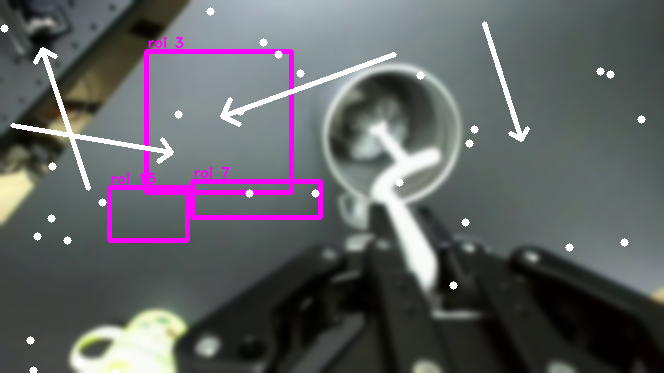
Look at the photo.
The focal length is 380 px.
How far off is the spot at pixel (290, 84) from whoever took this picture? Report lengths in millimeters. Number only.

443

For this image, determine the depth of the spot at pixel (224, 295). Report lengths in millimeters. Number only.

513

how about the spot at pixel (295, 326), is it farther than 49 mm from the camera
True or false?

True.

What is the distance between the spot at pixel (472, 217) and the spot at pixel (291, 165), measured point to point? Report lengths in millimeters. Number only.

245

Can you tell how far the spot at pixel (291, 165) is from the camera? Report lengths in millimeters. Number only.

469

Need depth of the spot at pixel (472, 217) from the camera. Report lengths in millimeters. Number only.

500

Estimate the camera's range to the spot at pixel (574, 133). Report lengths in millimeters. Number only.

476

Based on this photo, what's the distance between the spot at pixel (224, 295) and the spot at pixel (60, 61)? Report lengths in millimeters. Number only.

338

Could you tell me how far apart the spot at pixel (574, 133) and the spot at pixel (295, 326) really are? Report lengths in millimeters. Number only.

497

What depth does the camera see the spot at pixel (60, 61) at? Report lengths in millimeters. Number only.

424

